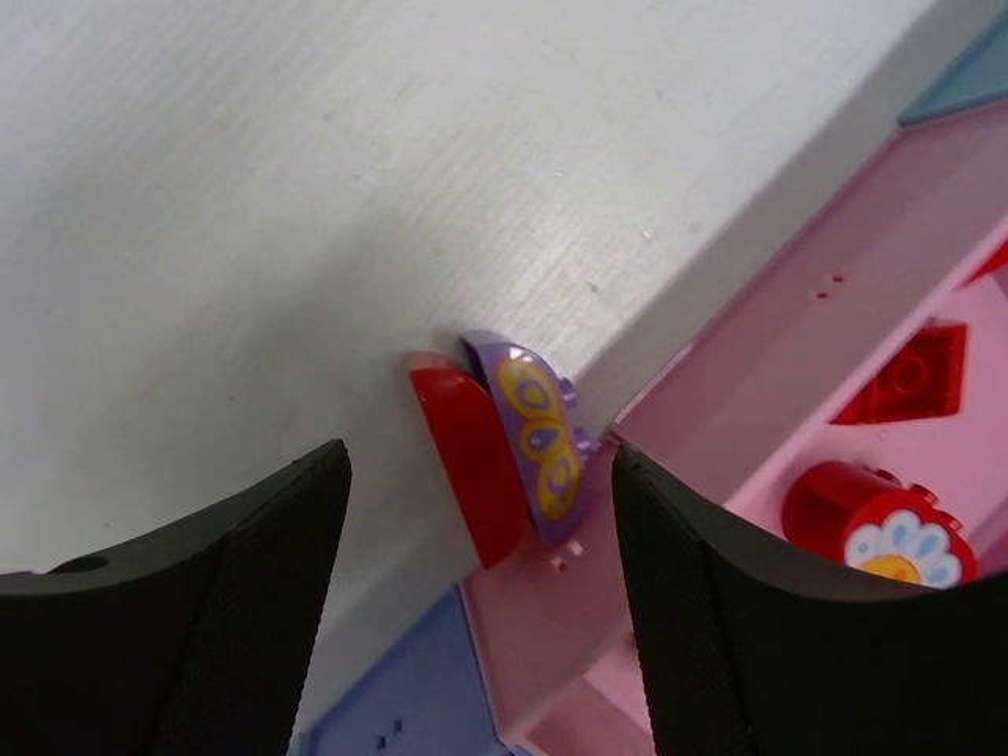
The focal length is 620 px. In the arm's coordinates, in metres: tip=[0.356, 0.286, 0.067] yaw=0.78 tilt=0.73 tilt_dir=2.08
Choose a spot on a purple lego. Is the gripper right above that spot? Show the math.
Purple lego: pixel (537, 400)
Spot straight below the gripper: (461, 431)
Gap right in the picture ~ 0.022 m
Gap up in the picture ~ 0.008 m
Picture right, in the arm's axes = (cos(yaw), sin(yaw)) = (cos(0.78), sin(0.78)) = (0.711, 0.703)
Picture up, in the arm's axes = (-sin(yaw), cos(yaw)) = (-0.703, 0.711)
Move = gap right * picture right + gap up * picture up = 0.022 * (0.711, 0.703) + 0.008 * (-0.703, 0.711) = (0.010, 0.021) m
Goal = tip + move = (0.356, 0.286) + (0.010, 0.021) = (0.366, 0.307) m
Distance to move = sqrt(0.010**2 + 0.021**2) = 0.023 m
Lined up (within 0.02 m)? 0.023 >= 0.02, so no
